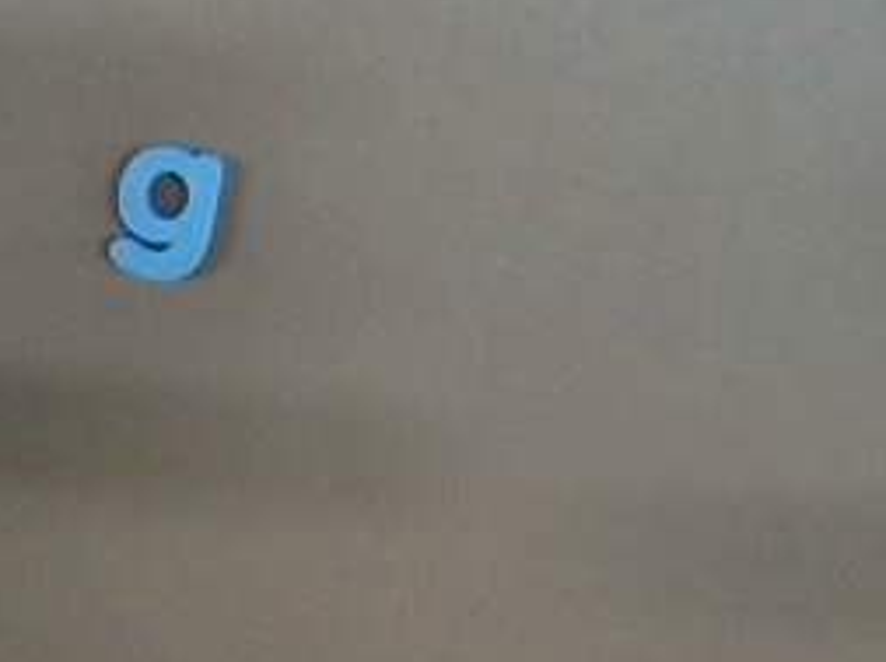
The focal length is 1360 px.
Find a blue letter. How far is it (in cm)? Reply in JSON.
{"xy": [162, 246], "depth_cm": 33.2}
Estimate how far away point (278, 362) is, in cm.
34.3
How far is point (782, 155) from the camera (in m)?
0.33
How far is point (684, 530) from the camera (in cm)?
35.4
